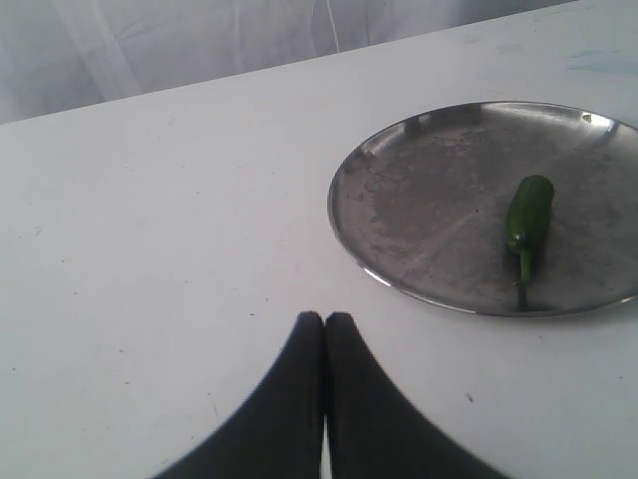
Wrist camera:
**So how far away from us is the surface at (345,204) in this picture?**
The surface at (345,204) sits about 39.5 centimeters away.

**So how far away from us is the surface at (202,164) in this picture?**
The surface at (202,164) sits about 50.5 centimeters away.

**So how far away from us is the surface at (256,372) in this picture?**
The surface at (256,372) sits about 28.6 centimeters away.

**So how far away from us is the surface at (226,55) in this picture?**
The surface at (226,55) sits about 73.6 centimeters away.

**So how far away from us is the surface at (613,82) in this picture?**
The surface at (613,82) sits about 51.1 centimeters away.

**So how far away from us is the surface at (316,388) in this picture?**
The surface at (316,388) sits about 8.4 centimeters away.

